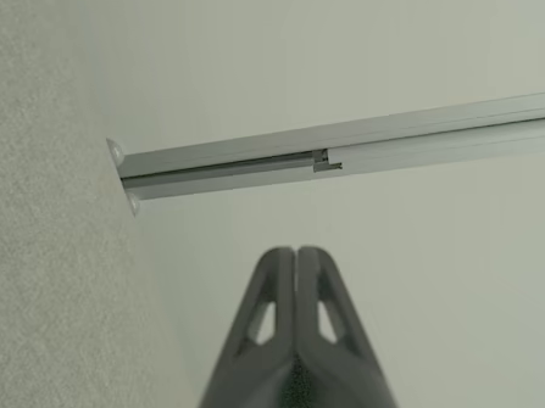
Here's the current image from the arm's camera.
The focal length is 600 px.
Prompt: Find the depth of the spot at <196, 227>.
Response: Depth: 80.7 cm.

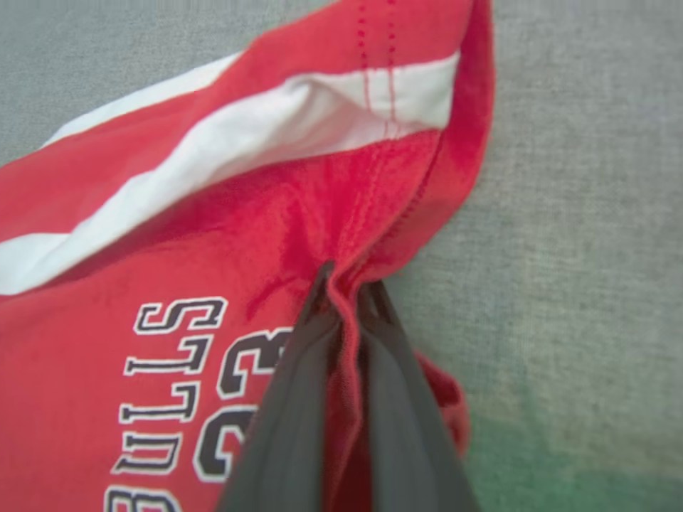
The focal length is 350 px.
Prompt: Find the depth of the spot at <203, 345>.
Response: Depth: 9.6 cm.

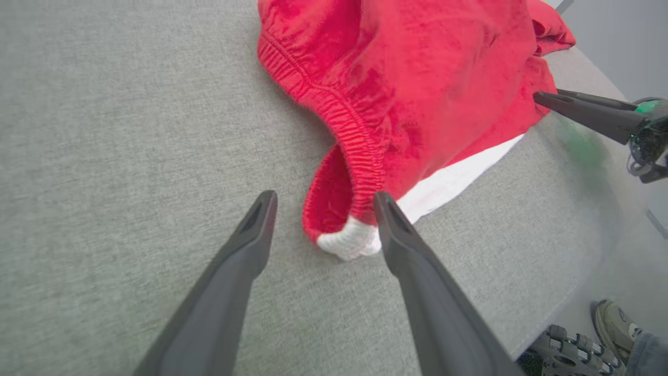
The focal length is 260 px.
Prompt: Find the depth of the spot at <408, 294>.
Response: Depth: 7.2 cm.

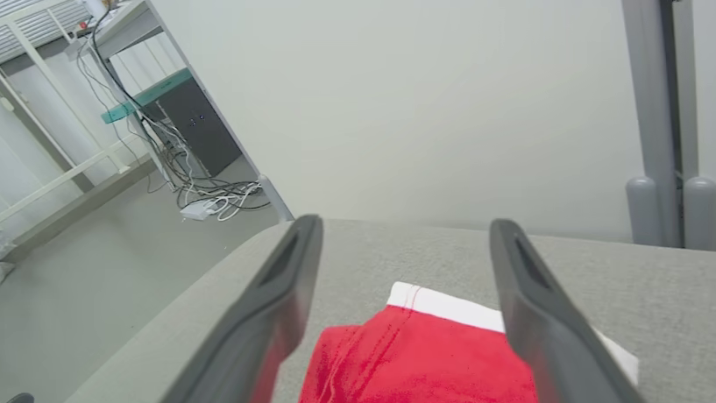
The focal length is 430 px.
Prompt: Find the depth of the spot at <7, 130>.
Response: Depth: 261.6 cm.

